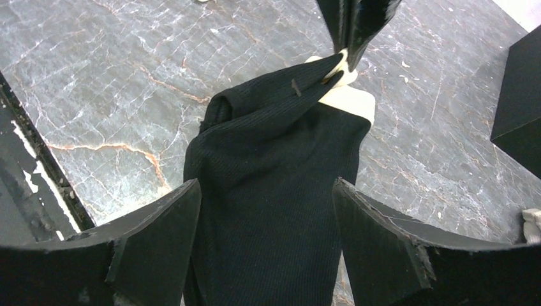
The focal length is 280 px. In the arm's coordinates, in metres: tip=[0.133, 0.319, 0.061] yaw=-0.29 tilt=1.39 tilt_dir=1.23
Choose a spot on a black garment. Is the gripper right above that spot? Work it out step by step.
Black garment: at (273, 148)
Going straight down, the gripper lands at: (245, 210)
Error right in the picture ≈ 0.018 m
Error up in the picture ≈ 0.047 m
Picture right, in the arm's axes = (cos(yaw), sin(yaw)) = (cos(-0.29), sin(-0.29)) = (0.958, -0.286)
Picture up, in the arm's axes = (-sin(yaw), cos(yaw)) = (0.286, 0.958)
Move = error right × picture right + error up × picture up = 0.018 × (0.958, -0.286) + 0.047 × (0.286, 0.958) = (0.031, 0.040) m
New position = tip + move = (0.133, 0.319) + (0.031, 0.040) = (0.164, 0.359) m
Length of the move = √(0.031² + 0.040²) = 0.051 m
Lined up (within 0.02 m)? 0.051 ≥ 0.02, so no
